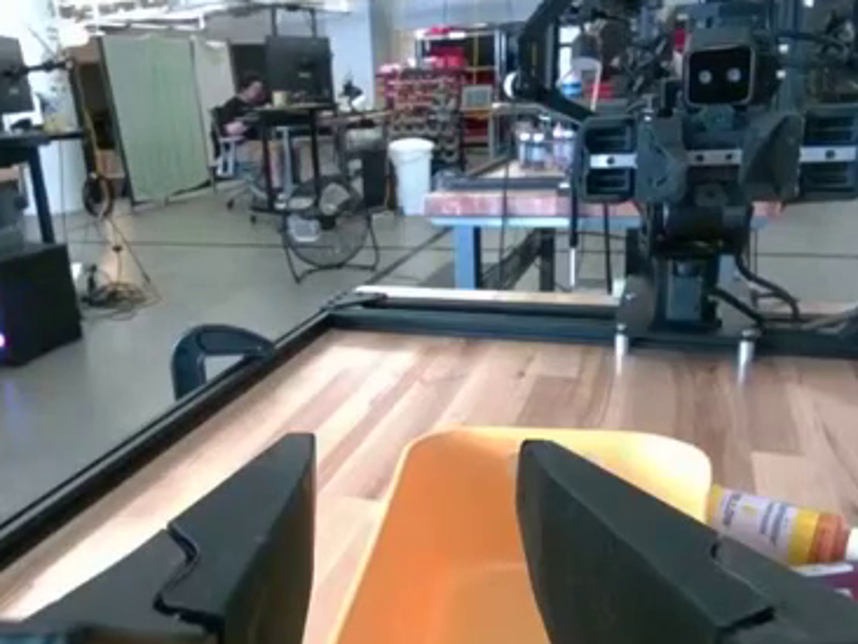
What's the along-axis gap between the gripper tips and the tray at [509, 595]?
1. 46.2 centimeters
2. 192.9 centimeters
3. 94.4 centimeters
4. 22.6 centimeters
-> 4
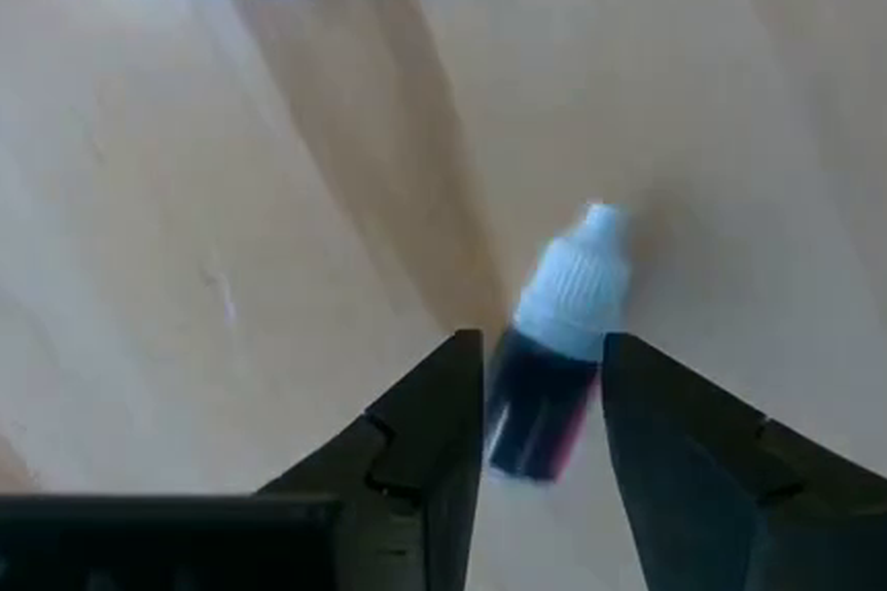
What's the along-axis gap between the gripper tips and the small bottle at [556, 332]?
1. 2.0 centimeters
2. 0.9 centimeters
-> 2
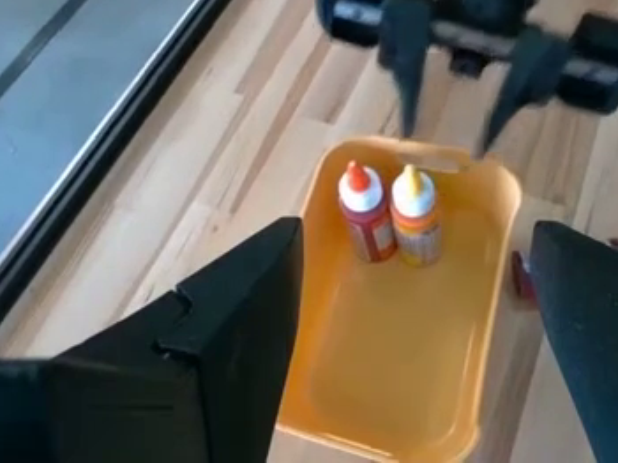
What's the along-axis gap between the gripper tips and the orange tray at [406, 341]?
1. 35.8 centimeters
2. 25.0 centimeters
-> 2
